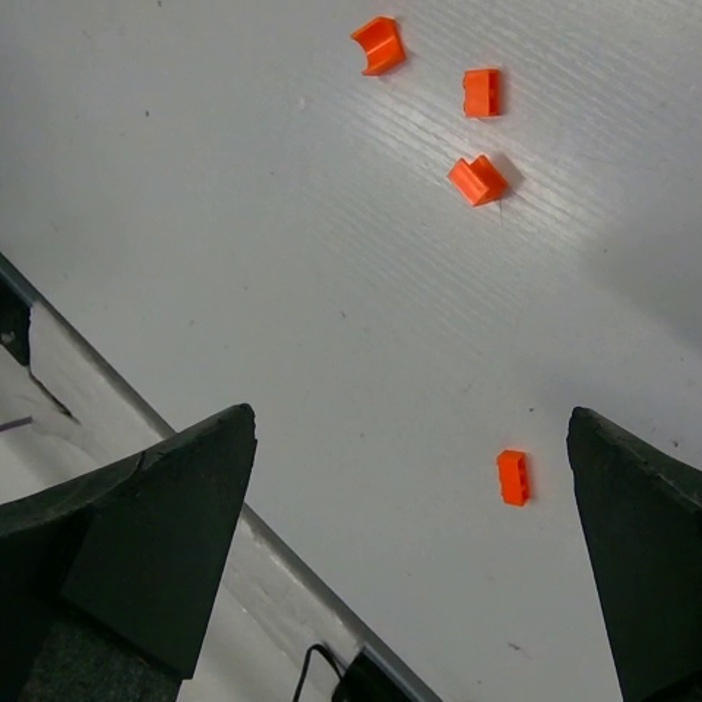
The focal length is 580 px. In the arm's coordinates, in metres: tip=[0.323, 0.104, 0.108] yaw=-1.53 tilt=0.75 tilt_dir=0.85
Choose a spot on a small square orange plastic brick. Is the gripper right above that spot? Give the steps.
Small square orange plastic brick: pixel (511, 461)
Where the gripper would land: (558, 316)
Offset right in the image ≈ -0.015 m
Offset up in the image ≈ -0.068 m
Image right, in the arm's axes = (cos(yaw), sin(yaw)) = (cos(-1.53), sin(-1.53)) = (0.041, -0.999)
Image up, in the arm's axes = (-sin(yaw), cos(yaw)) = (0.999, 0.041)
Move = offset right * image right + offset up * image up = -0.015 * (0.041, -0.999) + (-0.068) * (0.999, 0.041) = (-0.069, 0.012) m
New position = tip + move = (0.323, 0.104) + (-0.069, 0.012) = (0.254, 0.116) m
Distance to move = sqrt((-0.069)^2 + 0.012^2) = 0.070 m
Lined up (within 0.02 m)? 0.070 >= 0.02, so no
